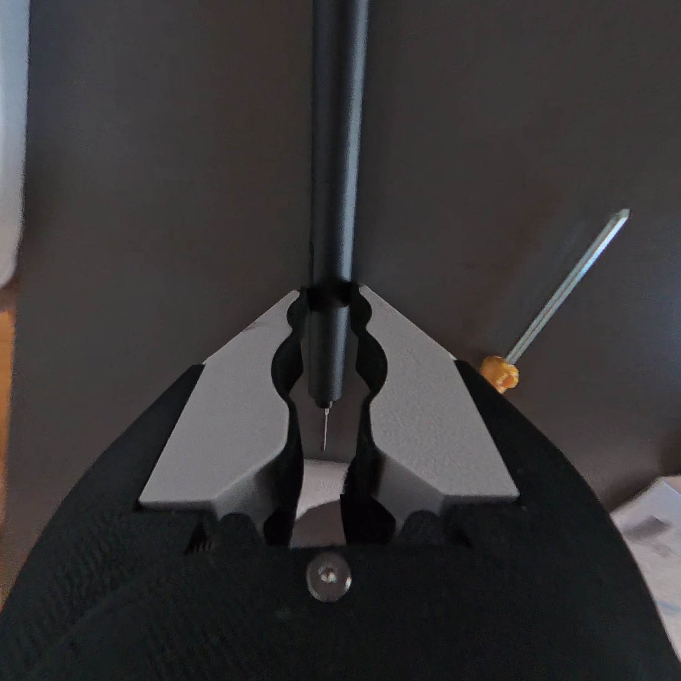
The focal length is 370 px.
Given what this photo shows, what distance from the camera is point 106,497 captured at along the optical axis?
0.065 m

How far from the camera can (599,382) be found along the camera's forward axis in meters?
0.188

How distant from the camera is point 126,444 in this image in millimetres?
74

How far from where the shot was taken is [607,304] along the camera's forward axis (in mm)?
165

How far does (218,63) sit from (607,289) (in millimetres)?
177

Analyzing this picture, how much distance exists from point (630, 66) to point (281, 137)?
0.119 meters

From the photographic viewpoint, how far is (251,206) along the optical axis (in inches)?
5.37

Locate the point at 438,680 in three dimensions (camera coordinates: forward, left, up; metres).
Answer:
(0.044, -0.011, -0.038)

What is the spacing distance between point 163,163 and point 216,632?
13.7cm

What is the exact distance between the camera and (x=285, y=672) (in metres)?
0.044

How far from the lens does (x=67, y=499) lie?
0.211 feet

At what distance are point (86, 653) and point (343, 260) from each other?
11.8 cm

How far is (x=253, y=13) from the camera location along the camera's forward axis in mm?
107

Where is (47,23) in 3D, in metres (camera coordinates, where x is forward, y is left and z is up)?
(0.106, 0.090, 0.098)

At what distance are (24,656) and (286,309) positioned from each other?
3.46 inches

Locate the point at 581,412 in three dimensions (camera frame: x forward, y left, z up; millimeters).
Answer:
(199, -128, -37)

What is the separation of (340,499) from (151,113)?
195 millimetres

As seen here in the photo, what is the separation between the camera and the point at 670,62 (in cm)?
11.8
